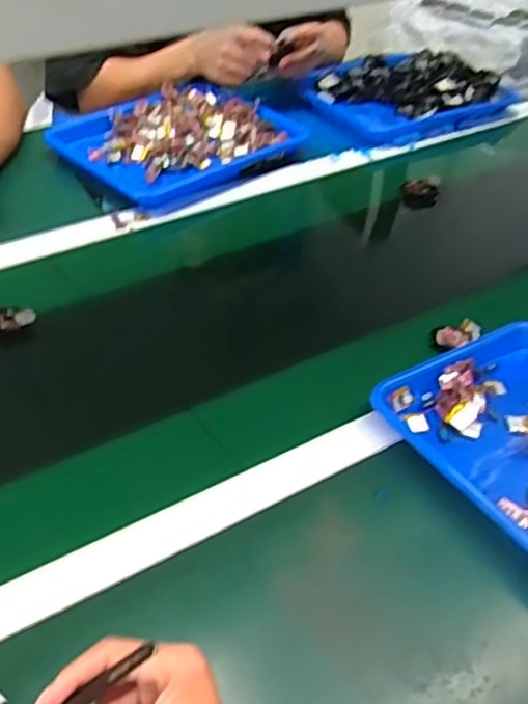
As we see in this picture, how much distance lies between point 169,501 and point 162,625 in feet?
0.572

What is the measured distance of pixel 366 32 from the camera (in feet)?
4.647

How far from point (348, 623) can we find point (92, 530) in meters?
0.258

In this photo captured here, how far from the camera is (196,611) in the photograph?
492 millimetres

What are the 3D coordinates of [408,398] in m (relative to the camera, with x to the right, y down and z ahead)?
(0.131, 0.047, 0.663)

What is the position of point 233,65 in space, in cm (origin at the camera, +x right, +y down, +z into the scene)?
(-5.4, -42.6, 112.9)

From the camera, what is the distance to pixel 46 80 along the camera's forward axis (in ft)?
4.070

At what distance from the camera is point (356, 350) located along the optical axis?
1.170 metres

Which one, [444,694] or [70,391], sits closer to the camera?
[444,694]

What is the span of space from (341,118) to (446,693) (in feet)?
3.107

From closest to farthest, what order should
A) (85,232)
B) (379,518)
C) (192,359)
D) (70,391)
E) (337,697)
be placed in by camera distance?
(337,697), (379,518), (85,232), (70,391), (192,359)

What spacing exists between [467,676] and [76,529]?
0.355 metres

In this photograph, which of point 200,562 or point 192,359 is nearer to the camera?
point 200,562

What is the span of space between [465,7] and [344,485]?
3.662 feet

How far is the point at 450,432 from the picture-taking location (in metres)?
0.669

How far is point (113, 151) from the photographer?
100.8 cm

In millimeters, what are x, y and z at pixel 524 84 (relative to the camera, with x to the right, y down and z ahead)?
(426, -435, 1318)

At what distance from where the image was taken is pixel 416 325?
1121 millimetres

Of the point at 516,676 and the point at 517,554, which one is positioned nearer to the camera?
the point at 516,676

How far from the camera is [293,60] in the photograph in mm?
1147

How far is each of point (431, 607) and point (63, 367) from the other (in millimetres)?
910

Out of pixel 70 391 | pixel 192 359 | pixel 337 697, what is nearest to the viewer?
pixel 337 697

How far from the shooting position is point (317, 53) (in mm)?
1176
